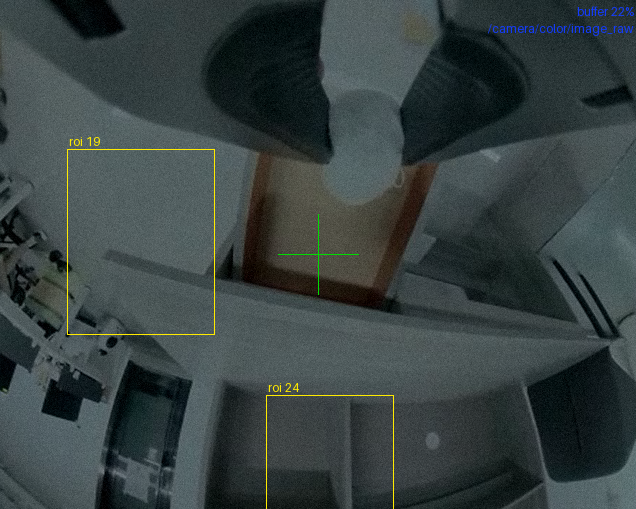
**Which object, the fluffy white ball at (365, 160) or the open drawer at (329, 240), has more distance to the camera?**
open drawer

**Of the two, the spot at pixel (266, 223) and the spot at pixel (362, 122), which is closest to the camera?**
spot at pixel (362, 122)

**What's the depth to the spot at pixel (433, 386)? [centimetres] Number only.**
34.3

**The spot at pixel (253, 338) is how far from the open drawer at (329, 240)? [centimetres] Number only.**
15.4

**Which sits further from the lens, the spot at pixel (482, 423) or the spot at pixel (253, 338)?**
spot at pixel (482, 423)

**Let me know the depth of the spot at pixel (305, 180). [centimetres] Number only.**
26.3

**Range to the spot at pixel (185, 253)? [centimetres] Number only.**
86.1

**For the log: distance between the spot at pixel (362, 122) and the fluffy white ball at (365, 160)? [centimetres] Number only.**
2.1

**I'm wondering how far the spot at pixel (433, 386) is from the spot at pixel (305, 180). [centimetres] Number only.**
43.4

